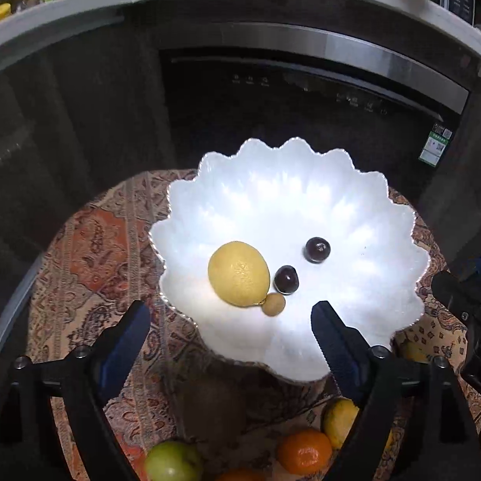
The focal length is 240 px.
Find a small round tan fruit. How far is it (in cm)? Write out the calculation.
Position in the image: (273, 306)
Opposite edges: (268, 315), (280, 293)
Size in the image = √((280 − 268)² + (315 − 293)²) = 25 px
True size ≈ 2.4 cm
Distance from the camera = focal length × true size ÷ size in the image = 240 × 2.4 ÷ 25 = 23.0 cm
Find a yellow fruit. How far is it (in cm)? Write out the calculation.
Position in the image: (238, 273)
Opposite edges: (224, 244), (254, 304)
Size in the image = √((254 − 224)² + (304 − 244)²) = 67 px
True size ≈ 6.1 cm
Distance from the camera = focal length × true size ÷ size in the image = 240 × 6.1 ÷ 67 = 21.9 cm
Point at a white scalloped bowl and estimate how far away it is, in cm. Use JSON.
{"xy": [264, 197], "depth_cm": 30.1}
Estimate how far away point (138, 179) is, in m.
0.366
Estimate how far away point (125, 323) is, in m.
0.089
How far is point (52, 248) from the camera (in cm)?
28.6
